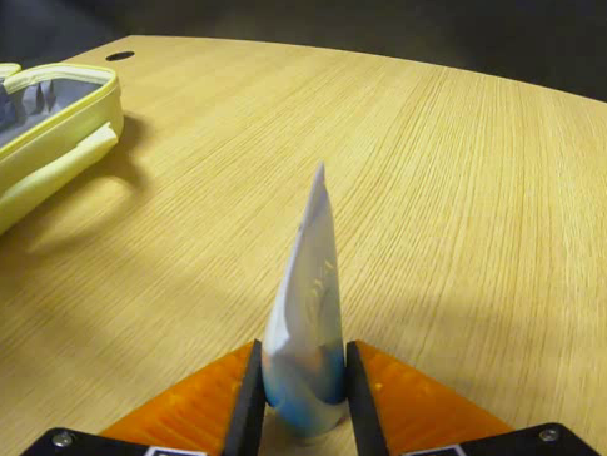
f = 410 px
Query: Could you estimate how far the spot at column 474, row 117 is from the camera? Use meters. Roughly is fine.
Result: 0.39 meters
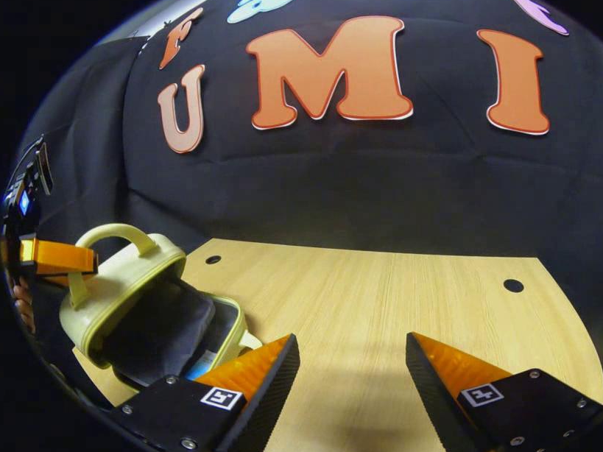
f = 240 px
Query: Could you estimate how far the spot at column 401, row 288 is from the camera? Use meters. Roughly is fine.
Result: 0.46 meters
